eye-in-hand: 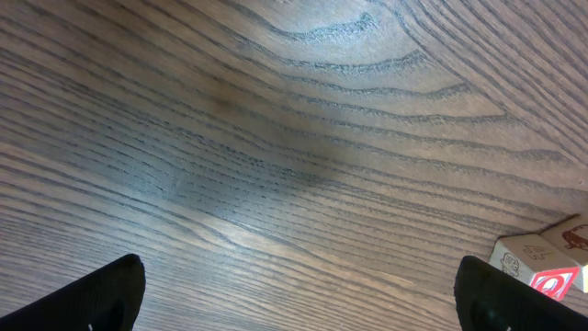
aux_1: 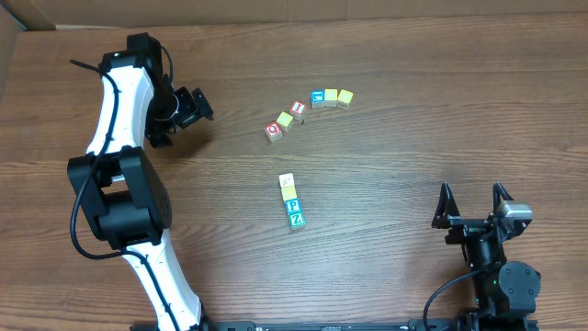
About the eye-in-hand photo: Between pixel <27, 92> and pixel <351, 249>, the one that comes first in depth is pixel <27, 92>.
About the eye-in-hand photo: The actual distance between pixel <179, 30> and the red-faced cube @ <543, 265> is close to 23.4 cm.
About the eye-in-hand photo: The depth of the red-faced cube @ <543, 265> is 17.7 cm.
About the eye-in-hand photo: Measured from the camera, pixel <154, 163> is 14.3 cm away.
